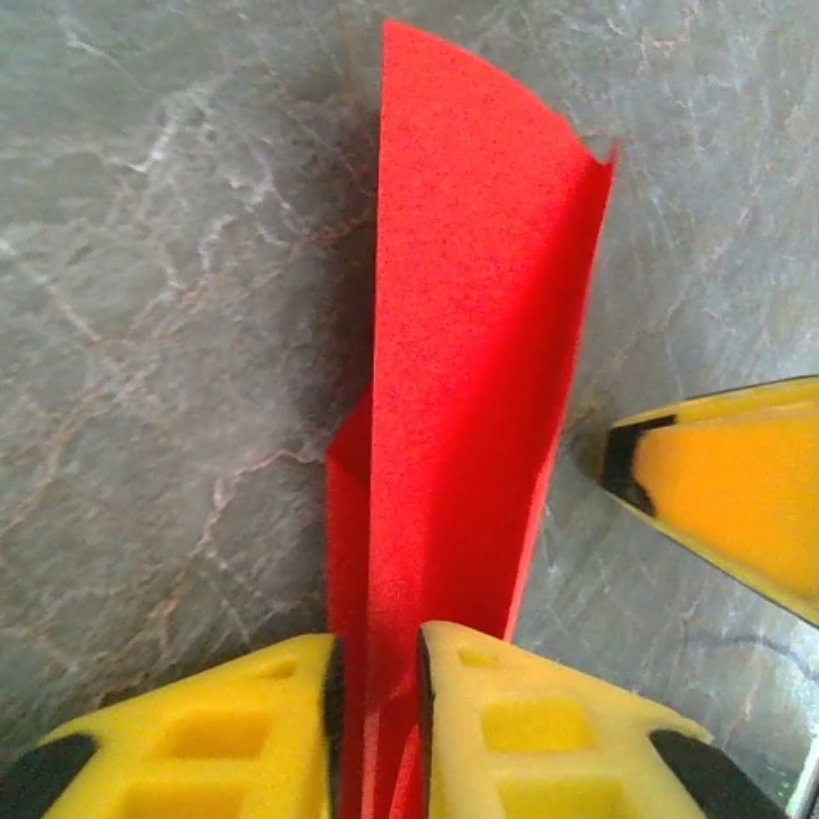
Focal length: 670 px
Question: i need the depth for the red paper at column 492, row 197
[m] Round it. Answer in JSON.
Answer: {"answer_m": 0.12}

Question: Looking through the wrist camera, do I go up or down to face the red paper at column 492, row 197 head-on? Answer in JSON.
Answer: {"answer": "up"}

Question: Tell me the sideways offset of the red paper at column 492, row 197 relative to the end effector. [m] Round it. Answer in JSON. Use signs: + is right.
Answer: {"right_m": 0.02}

